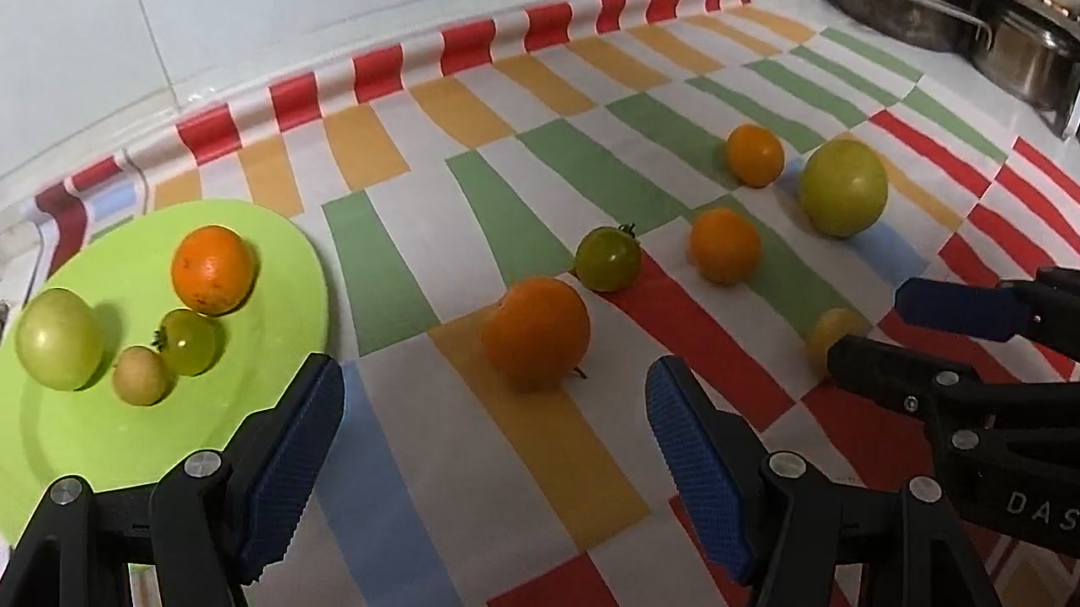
The green plate — depth? In centimeters, please. Just the number.
=> 16.5
Edge to edge, how wide is the orange? In centimeters, please. Just the number.
=> 4.1
Estimate the camera's range to the orange. In centimeters, please. Just the number.
=> 17.3
